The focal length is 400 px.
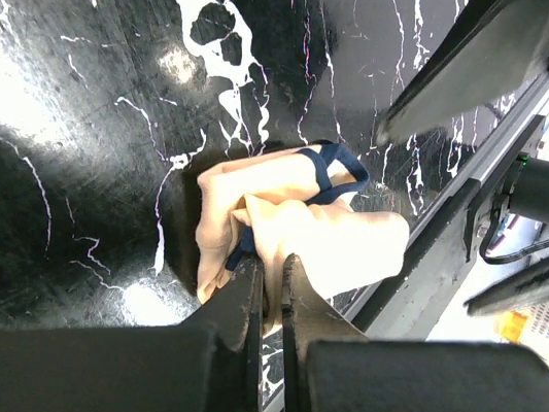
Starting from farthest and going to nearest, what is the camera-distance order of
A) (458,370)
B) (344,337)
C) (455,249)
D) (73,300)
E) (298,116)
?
(455,249)
(298,116)
(73,300)
(344,337)
(458,370)

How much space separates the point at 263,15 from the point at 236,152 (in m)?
0.047

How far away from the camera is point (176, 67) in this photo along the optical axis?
11.9 centimetres

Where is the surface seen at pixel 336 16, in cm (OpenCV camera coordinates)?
(2.5, -7.7, 16.2)

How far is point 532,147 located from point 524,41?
1.218 ft

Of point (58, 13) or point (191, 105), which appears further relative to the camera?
point (191, 105)

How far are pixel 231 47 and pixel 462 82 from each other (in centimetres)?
8.8

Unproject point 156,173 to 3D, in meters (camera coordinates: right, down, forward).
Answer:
(-0.037, -0.010, 0.125)

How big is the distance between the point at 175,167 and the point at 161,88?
25 mm

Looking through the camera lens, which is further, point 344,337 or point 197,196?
point 197,196

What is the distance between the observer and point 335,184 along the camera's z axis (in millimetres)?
184

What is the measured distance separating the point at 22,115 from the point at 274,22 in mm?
86

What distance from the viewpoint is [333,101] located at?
17.8cm

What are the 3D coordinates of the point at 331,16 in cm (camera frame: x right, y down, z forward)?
(2.3, -7.6, 16.0)

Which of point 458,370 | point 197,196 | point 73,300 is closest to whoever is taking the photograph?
point 458,370

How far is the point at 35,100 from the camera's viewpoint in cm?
9.5

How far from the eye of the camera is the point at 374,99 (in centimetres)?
20.2

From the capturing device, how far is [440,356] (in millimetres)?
32

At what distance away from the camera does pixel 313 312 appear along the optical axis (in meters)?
0.088

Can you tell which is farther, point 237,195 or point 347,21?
point 347,21

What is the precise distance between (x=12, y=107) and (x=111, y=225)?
41mm

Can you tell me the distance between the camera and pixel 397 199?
257 millimetres

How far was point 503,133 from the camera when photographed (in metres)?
0.386
